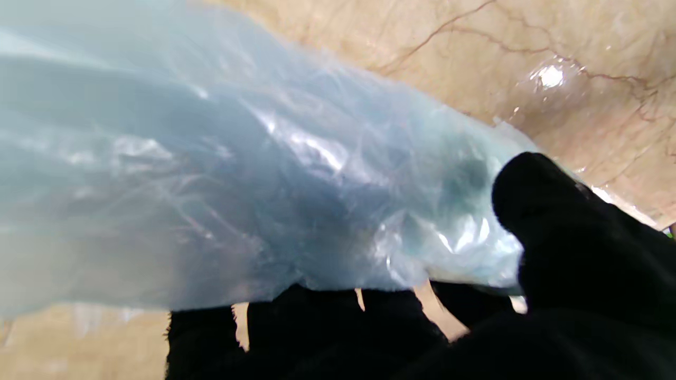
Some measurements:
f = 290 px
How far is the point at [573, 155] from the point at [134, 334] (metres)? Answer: 0.405 m
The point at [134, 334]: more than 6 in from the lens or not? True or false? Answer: true
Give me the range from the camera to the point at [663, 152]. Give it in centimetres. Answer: 31.7 cm
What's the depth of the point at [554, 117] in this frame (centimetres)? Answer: 20.9 cm
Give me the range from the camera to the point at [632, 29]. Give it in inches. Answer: 6.8 in
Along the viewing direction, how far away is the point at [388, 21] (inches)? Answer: 4.9 in
